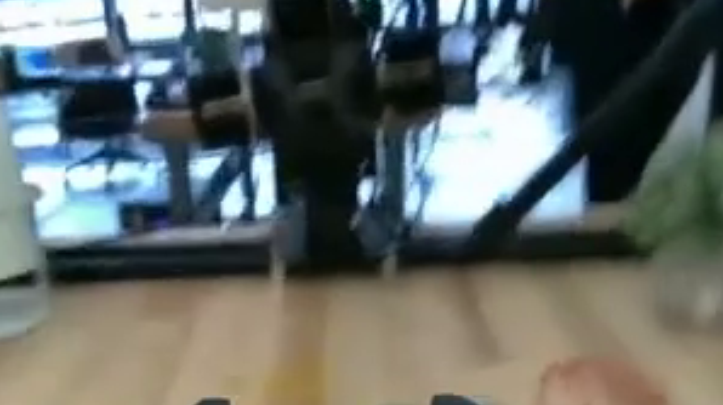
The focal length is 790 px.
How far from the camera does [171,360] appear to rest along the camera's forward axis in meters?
0.587

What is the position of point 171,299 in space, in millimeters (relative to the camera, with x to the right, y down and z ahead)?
(-181, 91, 722)

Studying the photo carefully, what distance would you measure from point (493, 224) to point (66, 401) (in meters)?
0.437

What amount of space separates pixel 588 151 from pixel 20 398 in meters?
0.541

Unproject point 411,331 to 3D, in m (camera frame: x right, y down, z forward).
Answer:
(0.038, 0.103, 0.628)

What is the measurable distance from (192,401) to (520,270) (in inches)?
14.34

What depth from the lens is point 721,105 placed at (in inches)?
29.48

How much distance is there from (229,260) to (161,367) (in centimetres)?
21.4

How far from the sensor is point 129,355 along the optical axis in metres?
0.599

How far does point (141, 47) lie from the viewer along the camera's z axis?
400.6cm

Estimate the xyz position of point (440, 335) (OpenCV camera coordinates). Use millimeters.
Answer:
(60, 105, 620)

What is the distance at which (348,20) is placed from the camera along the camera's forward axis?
606 mm

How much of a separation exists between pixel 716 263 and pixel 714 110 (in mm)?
201

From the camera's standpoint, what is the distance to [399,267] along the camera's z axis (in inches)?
30.78

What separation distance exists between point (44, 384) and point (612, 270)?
511mm

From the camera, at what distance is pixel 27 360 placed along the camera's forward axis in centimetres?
59.3

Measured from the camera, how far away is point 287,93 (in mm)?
577

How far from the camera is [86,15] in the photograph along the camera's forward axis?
4.017m
